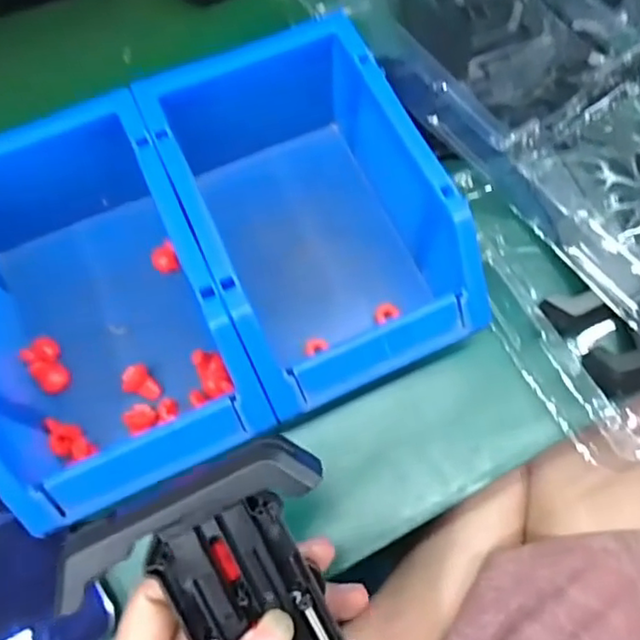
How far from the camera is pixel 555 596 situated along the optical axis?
1.511 ft

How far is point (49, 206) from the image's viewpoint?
0.365 m

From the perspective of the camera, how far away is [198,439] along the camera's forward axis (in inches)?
11.65

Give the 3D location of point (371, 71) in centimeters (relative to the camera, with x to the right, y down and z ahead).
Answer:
(2.7, -12.9, 31.9)

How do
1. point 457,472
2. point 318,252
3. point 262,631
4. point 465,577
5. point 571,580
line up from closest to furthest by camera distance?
point 262,631 → point 457,472 → point 318,252 → point 571,580 → point 465,577

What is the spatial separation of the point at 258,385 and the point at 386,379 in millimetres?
80

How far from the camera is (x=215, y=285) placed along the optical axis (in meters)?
0.278

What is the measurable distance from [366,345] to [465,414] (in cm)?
7.6

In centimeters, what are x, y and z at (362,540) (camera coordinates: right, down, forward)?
(2.3, 11.6, 32.3)

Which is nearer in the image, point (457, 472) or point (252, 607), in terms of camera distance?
point (252, 607)

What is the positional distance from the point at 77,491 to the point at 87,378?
72mm

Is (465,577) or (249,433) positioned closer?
(249,433)

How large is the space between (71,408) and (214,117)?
17.8 cm

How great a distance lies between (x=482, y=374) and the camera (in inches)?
13.35

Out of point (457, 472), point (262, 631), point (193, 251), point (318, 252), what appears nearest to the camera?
point (262, 631)

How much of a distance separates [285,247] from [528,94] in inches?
6.55

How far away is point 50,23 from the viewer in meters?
0.465

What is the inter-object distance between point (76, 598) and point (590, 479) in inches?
17.00

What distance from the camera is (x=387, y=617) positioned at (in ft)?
1.717

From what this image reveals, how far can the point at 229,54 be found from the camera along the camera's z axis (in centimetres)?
33.1

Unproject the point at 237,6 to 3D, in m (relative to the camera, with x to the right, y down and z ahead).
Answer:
(-0.059, -0.228, 0.451)

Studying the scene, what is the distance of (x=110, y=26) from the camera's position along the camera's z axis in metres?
0.456

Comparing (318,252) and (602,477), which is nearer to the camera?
(318,252)
